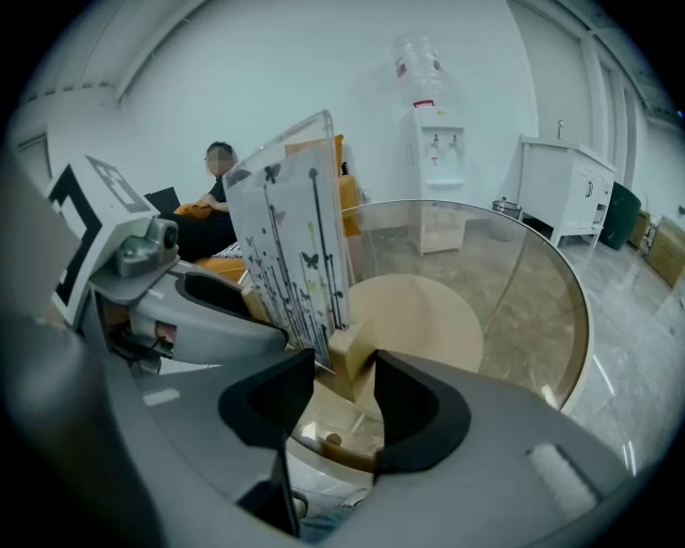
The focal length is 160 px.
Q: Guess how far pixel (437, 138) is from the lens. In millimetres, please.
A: I'd estimate 587 millimetres.
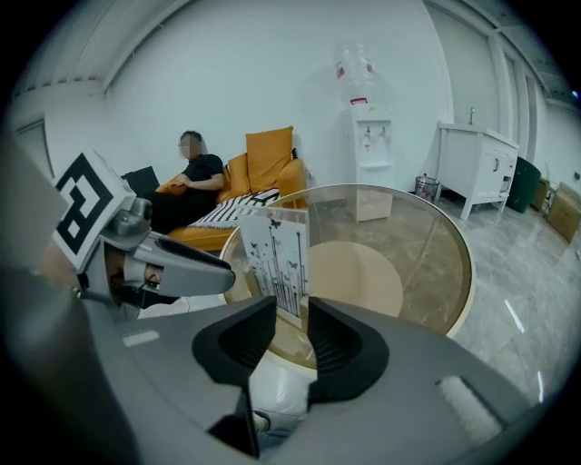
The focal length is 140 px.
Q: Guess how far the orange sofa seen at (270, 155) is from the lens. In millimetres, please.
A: I'd estimate 921 millimetres.
